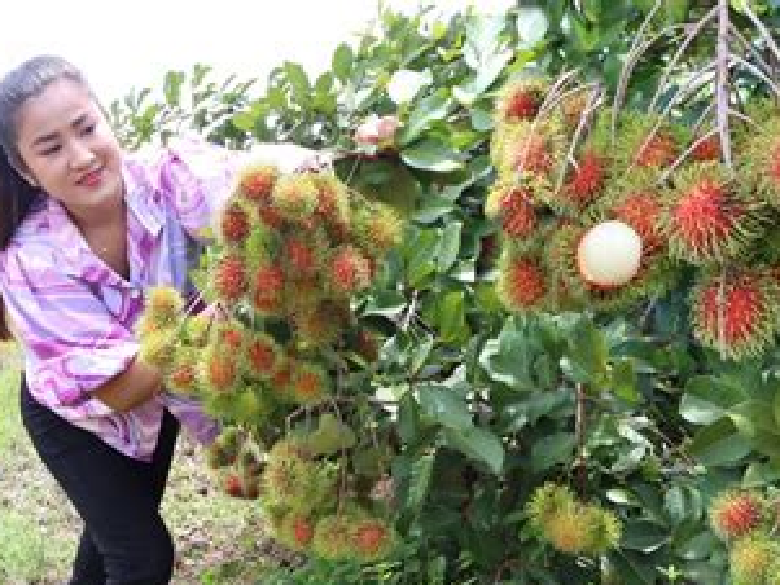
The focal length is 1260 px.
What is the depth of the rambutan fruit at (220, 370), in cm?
146.0
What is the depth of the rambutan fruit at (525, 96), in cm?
115.7
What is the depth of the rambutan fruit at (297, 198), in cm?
137.0
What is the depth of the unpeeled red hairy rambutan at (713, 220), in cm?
87.0
